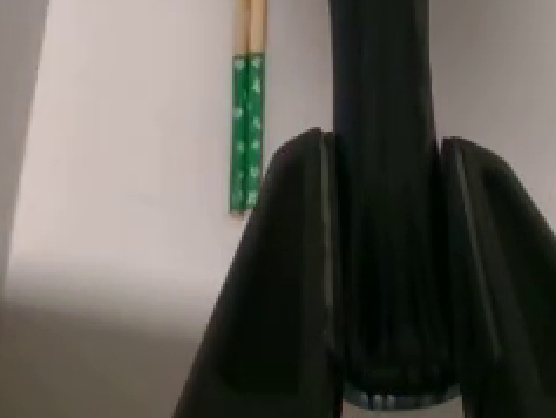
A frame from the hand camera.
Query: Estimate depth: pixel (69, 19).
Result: Depth: 0.375 m.
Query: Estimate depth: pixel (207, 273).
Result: Depth: 0.364 m.
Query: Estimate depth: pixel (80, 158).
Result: Depth: 0.376 m.
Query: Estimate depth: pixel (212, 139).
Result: Depth: 0.365 m.
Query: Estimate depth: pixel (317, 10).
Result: Depth: 0.357 m.
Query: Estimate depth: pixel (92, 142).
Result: Depth: 0.375 m.
